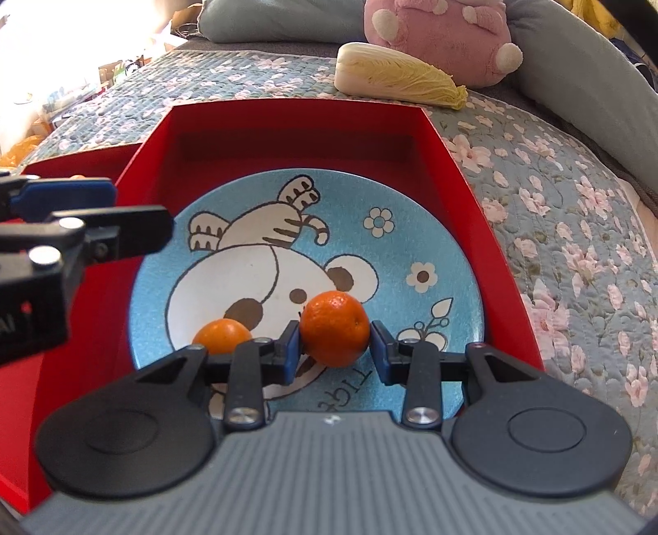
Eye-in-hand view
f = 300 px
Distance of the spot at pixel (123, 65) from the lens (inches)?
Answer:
39.1 in
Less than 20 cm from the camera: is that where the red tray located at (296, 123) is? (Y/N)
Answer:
N
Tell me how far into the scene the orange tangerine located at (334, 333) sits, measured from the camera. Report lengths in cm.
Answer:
12.5 cm
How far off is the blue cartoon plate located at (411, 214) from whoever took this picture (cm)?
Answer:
20.7 cm
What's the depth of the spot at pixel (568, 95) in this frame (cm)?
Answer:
41.8 cm
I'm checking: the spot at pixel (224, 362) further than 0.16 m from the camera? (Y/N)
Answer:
N
